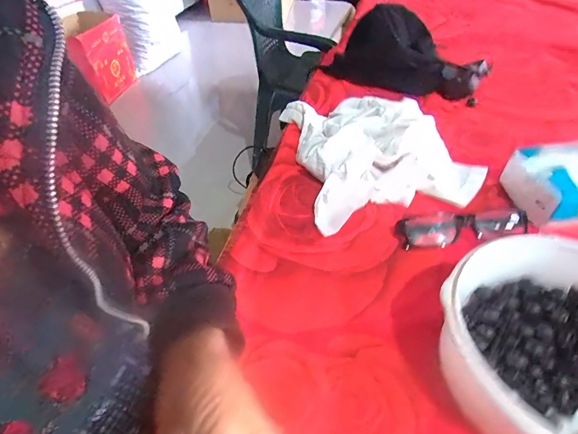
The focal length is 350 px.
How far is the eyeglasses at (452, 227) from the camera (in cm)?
39.0
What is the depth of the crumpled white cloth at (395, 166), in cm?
48.1
